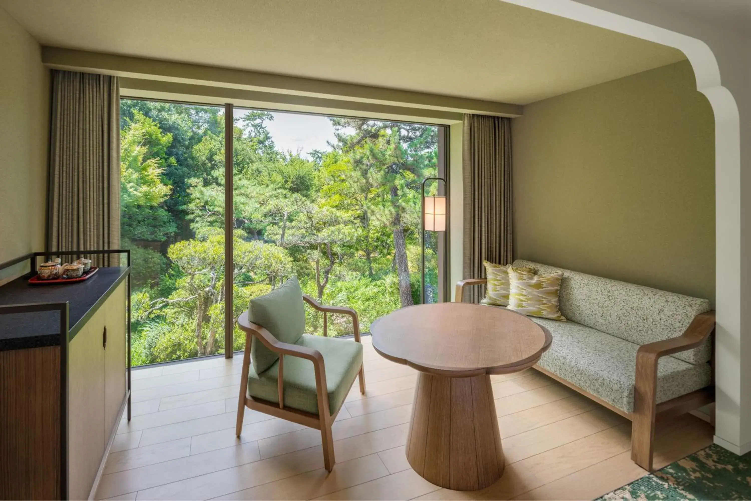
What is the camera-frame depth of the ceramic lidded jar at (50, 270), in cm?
193.4
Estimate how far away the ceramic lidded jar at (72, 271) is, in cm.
196.5
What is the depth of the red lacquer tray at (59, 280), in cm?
190.9
